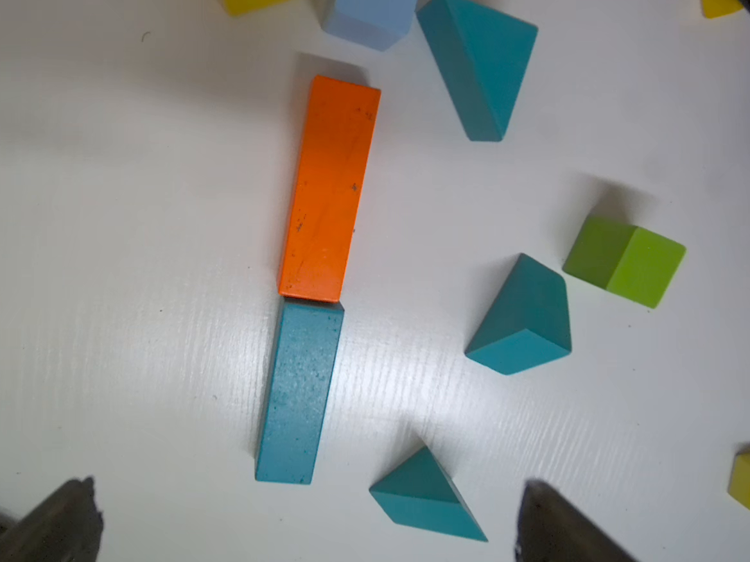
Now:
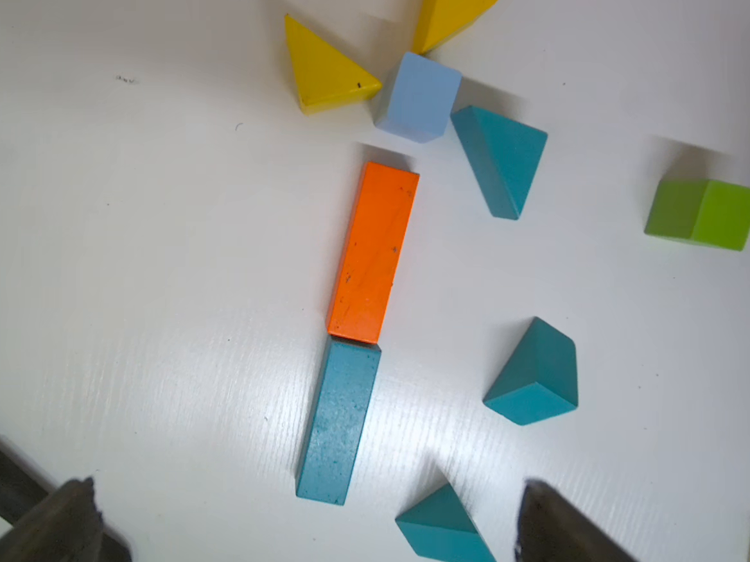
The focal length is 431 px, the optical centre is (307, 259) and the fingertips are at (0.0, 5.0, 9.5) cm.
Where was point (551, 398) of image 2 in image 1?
[541, 345]
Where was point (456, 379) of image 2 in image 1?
[433, 332]
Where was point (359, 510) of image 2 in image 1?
[328, 485]
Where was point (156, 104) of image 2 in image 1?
[31, 8]
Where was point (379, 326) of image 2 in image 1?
[341, 282]
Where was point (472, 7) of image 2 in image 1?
out of view
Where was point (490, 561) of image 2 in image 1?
[475, 529]
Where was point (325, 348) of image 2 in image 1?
[278, 311]
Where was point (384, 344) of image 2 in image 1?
[347, 300]
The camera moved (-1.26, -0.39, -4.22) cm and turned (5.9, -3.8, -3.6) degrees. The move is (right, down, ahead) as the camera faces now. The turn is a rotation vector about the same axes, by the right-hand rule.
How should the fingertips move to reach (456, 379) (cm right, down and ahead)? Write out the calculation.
Match in image 1: (433, 332)
Lens distortion: small, but non-square pixels can throw off triangulation
Depth by eye ≈ 25.6 cm
Right of the camera ≈ 8.9 cm
Down from the camera ≈ 6.7 cm
From the fingertips = (right, down, depth) − fingertips = (8.9, 6.7, 25.6) − (0.0, 5.0, 9.5) = (8.9, 1.7, 16.1) cm
Would closing now pinch that exact spot? no
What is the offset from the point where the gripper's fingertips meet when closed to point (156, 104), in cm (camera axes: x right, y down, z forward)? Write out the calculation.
Match in image 1: (31, 8)
Lens distortion: small
Without the rotation = (31, 8) rotated by (-5.9, 3.8, 3.6) degrees = (96, 58)
Disparity in x = 96 − 156 = -60 px
Pixels from centre = 96 − 307 = -211 px
Depth = (focal length × move right − pixels from centre × move ahead) ÷ disparity = (431 × (-1.26) − (-211) × (-4.22)) ÷ (-60) = (-543.06 − 890.42) ÷ (-60) = -1433.48 ÷ (-60) = 23.9 cm
Right of the camera ≈ -8.3 cm
Down from the camera ≈ -8.0 cm
From the fingertips = (right, down, depth) − fingertips = (-8.3, -8.0, 23.9) − (0.0, 5.0, 9.5) = (-8.3, -13.0, 14.4) cm
Would closing now pinch that exact spot? no
